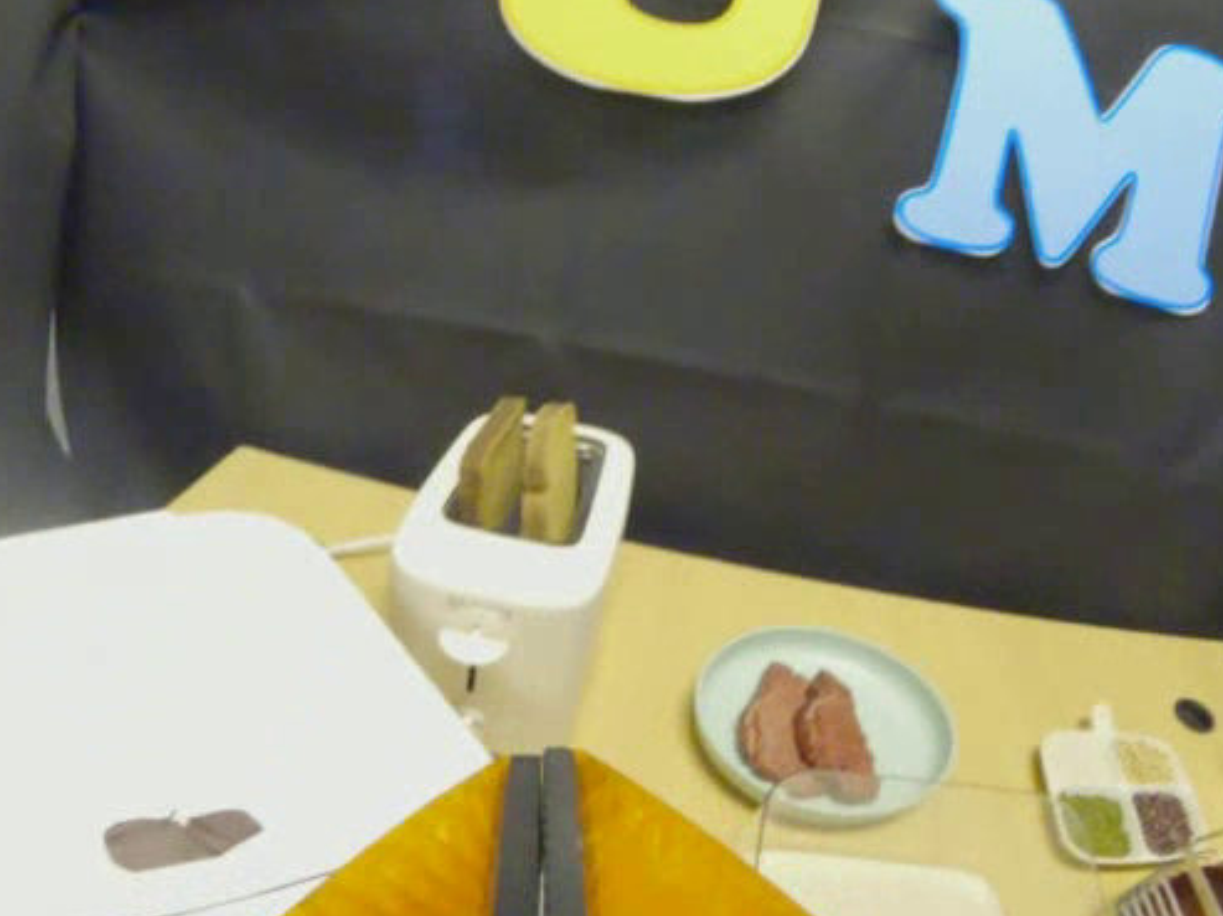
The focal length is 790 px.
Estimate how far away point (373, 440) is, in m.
0.900
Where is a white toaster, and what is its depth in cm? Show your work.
Position in the image: (494, 597)
Opposite edges: (393, 550), (600, 603)
Size in the image = √((600 − 393)² + (603 − 550)²) = 214 px
Actual size ≈ 14.0 cm
Distance from the camera = focal length × actual size / size in the image = 790 × 14.0 / 214 = 51.7 cm
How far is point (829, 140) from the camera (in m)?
0.655
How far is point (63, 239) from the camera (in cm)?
86.9
